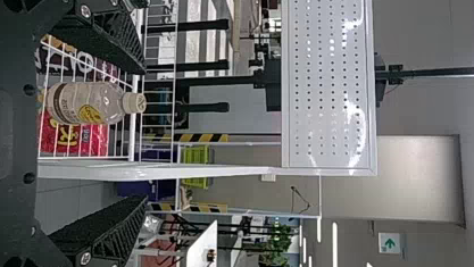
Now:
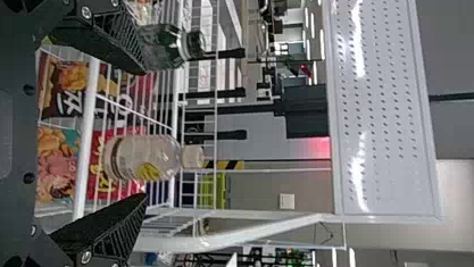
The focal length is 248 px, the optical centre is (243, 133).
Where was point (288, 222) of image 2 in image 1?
[229, 168]
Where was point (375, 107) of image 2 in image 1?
[325, 69]
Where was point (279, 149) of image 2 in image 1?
[260, 122]
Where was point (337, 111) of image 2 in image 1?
[289, 72]
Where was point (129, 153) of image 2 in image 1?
[70, 97]
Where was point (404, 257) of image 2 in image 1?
[378, 227]
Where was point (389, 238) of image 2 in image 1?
[363, 208]
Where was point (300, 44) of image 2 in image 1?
hidden
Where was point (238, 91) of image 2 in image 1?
[221, 63]
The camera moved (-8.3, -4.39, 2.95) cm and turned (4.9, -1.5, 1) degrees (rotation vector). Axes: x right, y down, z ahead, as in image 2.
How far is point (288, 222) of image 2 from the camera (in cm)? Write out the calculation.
Match in image 1: (229, 168)
Lens distortion: small
Without the rotation = (229, 168) rotated by (-4.9, 1.5, -1) degrees = (236, 190)
Shift in x = 236 - 288 = -52 px
Pixels from centre = 236 - 243 = -7 px
Depth = (focal length * move right - pixels from centre * move ahead) / shift = (248 * (-8.3) - (-7) * 2.95) / (-52) = (-2058.4 - (-20.65)) / (-52) = -2037.75 / (-52) = 39.2 cm
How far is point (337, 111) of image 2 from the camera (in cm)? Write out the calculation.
Match in image 1: (289, 72)
Lens distortion: small
Without the rotation = (289, 72) rotated by (-4.9, 1.5, -1) degrees = (294, 93)
Shift in x = 294 - 337 = -43 px
Pixels from centre = 294 - 243 = 51 px
Depth = (focal length * move right - pixels from centre * move ahead) / shift = (248 * (-8.3) - 51 * 2.95) / (-43) = (-2058.4 - 150.45) / (-43) = -2208.85 / (-43) = 51.4 cm
